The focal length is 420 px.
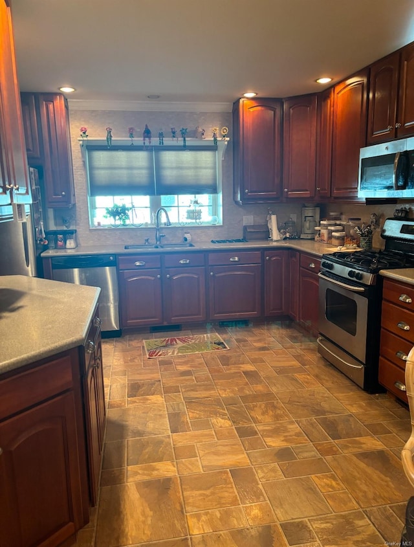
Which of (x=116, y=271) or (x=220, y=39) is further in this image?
(x=116, y=271)

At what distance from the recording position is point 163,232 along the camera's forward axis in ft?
15.9

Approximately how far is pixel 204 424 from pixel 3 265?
5.88ft

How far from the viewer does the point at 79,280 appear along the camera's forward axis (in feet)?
13.6

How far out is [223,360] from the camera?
366 centimetres

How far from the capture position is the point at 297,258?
4.30 m

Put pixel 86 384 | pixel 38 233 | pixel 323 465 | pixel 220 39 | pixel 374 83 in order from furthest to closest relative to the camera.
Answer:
1. pixel 38 233
2. pixel 374 83
3. pixel 220 39
4. pixel 323 465
5. pixel 86 384

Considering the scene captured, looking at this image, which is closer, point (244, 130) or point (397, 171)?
point (397, 171)

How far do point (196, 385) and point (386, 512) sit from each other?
161 cm

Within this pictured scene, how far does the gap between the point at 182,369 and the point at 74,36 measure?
8.38 ft

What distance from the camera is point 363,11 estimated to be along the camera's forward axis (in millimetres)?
2441

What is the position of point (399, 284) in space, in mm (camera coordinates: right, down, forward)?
(1228, 70, 2658)

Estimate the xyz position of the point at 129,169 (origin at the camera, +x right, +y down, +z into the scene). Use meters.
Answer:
(-0.87, -1.15, 4.64)

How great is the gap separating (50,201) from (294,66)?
263 cm

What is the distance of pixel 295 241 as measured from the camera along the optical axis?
184 inches

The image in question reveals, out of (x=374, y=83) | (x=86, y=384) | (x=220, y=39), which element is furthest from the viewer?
(x=374, y=83)

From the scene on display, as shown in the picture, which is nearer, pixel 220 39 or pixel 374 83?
pixel 220 39

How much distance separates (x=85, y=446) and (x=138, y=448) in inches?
28.8

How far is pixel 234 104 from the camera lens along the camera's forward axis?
461cm

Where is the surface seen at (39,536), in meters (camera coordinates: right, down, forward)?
(-0.61, 0.96, 1.53)

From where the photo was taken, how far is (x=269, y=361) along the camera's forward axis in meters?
3.63

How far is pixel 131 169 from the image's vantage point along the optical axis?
465cm

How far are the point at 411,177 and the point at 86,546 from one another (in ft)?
9.61
